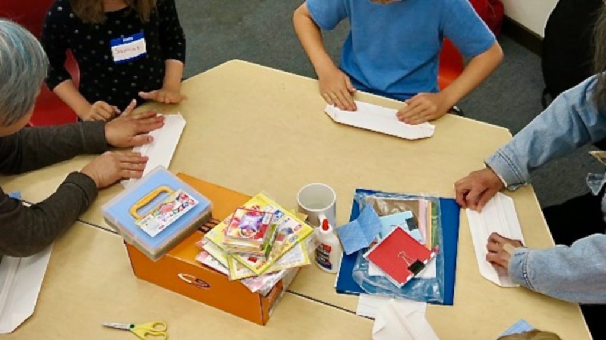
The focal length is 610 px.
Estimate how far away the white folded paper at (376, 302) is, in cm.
110.4
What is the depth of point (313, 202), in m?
1.188
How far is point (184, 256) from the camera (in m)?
1.087
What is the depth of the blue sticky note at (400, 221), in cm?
122.9
